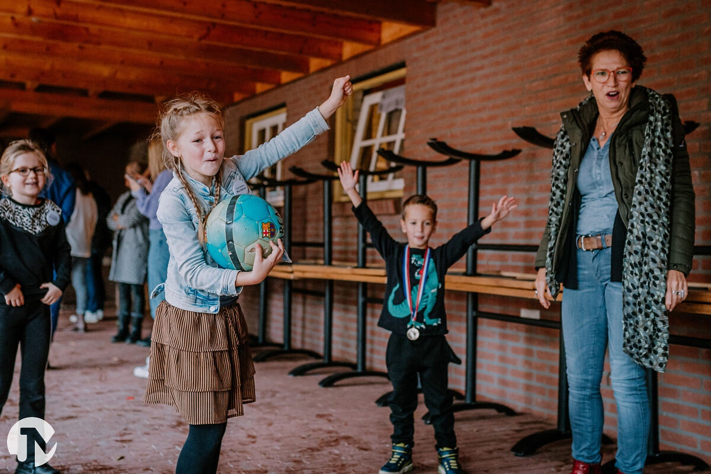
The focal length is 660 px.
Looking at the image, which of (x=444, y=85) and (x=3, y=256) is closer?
(x=3, y=256)

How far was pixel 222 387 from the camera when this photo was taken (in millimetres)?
1860

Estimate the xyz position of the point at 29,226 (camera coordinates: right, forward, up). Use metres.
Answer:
(-1.32, 2.69, 0.04)

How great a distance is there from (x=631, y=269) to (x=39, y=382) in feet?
7.42

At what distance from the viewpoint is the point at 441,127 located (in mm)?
4625

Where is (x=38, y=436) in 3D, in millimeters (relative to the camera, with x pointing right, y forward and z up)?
(-1264, 2648, -796)

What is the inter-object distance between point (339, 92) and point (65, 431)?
236cm

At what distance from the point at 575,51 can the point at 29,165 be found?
2.83 metres

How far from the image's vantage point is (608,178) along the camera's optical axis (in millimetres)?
2387

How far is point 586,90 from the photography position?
359 centimetres

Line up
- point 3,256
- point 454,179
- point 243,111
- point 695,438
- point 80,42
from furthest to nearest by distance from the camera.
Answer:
1. point 243,111
2. point 80,42
3. point 454,179
4. point 695,438
5. point 3,256

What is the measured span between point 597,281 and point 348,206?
10.8 feet

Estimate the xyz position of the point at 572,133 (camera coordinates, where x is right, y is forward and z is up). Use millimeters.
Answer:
(815, 2492, 390)

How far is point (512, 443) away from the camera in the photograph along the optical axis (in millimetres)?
3281

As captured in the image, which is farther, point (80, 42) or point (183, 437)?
point (80, 42)

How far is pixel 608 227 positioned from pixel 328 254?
267cm

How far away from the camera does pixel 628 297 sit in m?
2.24

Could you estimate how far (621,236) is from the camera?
2309mm

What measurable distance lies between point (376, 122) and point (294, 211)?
1.39 meters

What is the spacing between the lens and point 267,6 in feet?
16.4

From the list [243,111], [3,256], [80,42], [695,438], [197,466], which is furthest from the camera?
[243,111]

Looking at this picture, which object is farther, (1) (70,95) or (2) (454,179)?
(1) (70,95)

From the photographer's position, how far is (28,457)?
2615 millimetres
